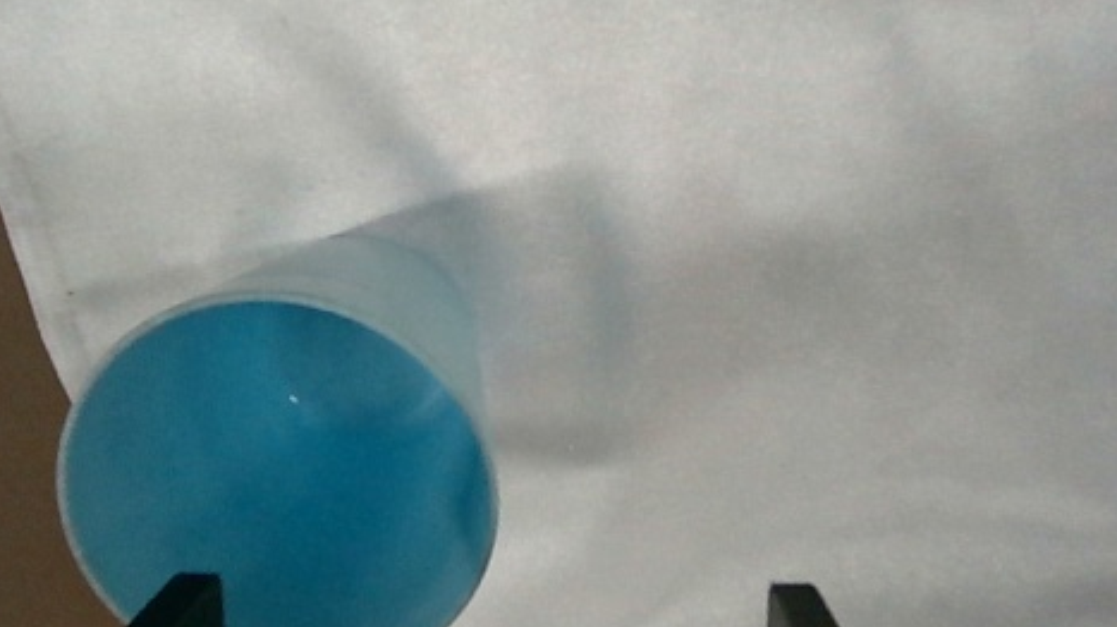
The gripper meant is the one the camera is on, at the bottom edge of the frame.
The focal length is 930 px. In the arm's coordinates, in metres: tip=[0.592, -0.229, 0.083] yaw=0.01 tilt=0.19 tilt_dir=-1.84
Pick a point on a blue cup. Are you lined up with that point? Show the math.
Blue cup: pixel (278, 436)
Going straight down, the gripper lands at: (531, 430)
Offset right in the picture ≈ -0.062 m
Offset up in the picture ≈ 0.004 m
Picture right, in the arm's axes = (cos(yaw), sin(yaw)) = (cos(0.01), sin(0.01)) = (1.000, 0.010)
Picture up, in the arm's axes = (-sin(yaw), cos(yaw)) = (-0.010, 1.000)
Move = offset right × picture right + offset up × picture up = -0.062 × (1.000, 0.010) + 0.004 × (-0.010, 1.000) = (-0.062, 0.003) m
Target = tip + move = (0.592, -0.229) + (-0.062, 0.003) = (0.530, -0.226) m
Distance to move = √((-0.062)² + 0.003²) = 0.062 m
Lined up (within 0.02 m)? 0.062 ≥ 0.02, so no
